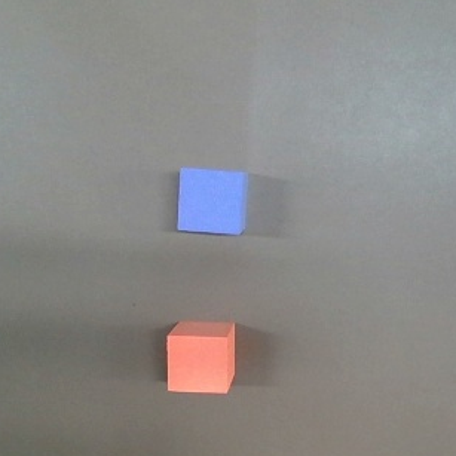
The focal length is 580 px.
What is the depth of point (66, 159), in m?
0.61
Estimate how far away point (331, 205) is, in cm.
61.4
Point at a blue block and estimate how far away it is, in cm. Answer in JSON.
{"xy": [211, 204], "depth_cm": 55.3}
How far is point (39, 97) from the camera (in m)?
0.60
